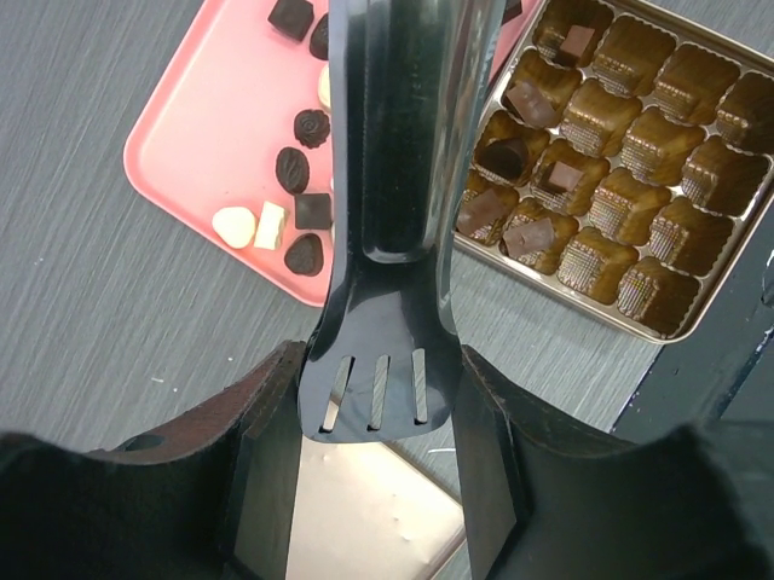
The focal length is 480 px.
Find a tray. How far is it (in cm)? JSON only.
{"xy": [665, 126], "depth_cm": 31.5}
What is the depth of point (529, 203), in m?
0.335
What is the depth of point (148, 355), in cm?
39.6
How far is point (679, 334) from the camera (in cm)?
30.2
